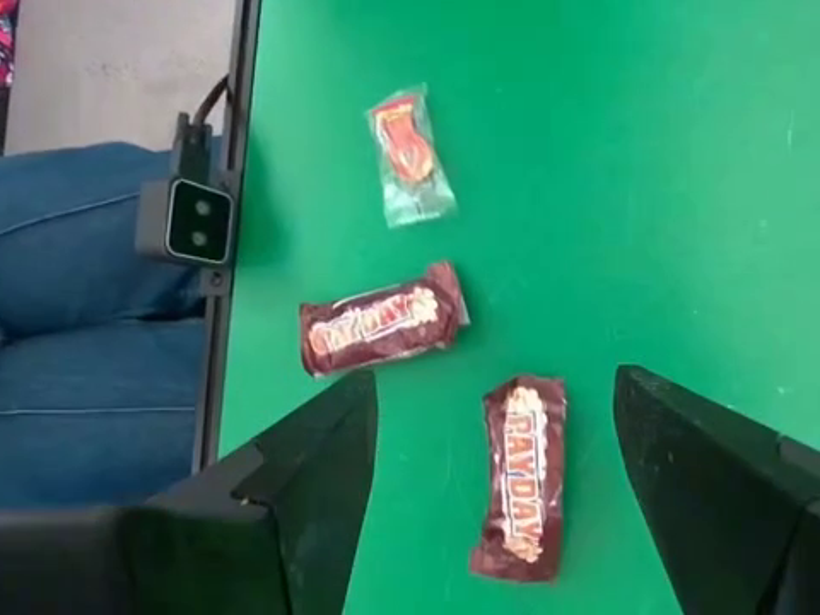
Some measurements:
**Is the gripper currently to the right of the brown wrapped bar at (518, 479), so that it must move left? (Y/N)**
N

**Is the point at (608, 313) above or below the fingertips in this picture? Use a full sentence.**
In the picture, the point at (608, 313) is above the fingertips.

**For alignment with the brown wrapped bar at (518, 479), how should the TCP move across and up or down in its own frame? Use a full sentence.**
Move the gripper 1.0 in to the right and 4.1 in down.

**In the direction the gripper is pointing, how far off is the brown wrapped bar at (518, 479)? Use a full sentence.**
The approach depth from the fingertips to the brown wrapped bar at (518, 479) is about 4.3 in.

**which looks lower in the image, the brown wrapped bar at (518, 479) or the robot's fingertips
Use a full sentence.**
In the image, the brown wrapped bar at (518, 479) appears lower than the robot's fingertips.

